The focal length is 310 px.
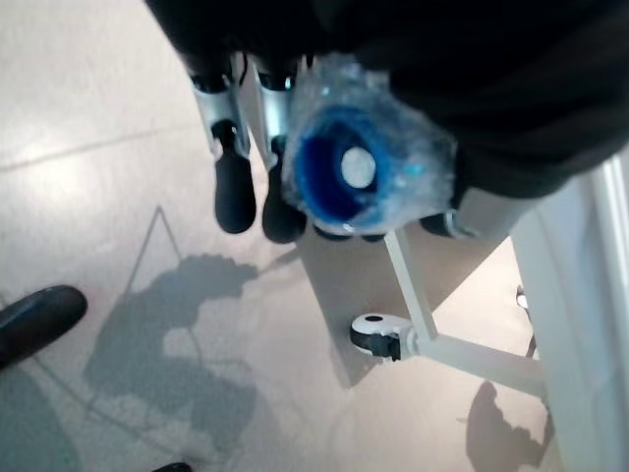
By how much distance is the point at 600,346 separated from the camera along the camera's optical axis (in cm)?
22.9

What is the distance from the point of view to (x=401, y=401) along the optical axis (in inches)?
33.13

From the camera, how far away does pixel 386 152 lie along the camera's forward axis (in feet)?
0.242

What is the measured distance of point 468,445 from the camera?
101.7cm

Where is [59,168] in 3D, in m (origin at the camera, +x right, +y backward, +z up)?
(-0.391, -0.459, 0.128)

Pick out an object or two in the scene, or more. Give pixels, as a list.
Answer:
- film-covered grip (365, 166)

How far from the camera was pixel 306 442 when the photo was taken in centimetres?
67.3

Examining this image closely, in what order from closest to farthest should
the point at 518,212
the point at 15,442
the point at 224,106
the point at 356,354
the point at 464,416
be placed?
the point at 518,212
the point at 224,106
the point at 15,442
the point at 356,354
the point at 464,416

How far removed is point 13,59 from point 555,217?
694mm

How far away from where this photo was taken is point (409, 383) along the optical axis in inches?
33.84

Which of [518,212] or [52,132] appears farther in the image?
[52,132]

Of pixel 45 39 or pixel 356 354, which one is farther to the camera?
pixel 356 354

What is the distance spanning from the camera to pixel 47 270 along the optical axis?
0.447m

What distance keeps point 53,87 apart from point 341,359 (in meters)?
0.725

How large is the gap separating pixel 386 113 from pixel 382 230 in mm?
31

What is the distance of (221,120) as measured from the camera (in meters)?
0.116

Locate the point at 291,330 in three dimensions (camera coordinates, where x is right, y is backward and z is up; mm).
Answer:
(-62, -652, -164)

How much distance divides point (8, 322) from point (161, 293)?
188mm
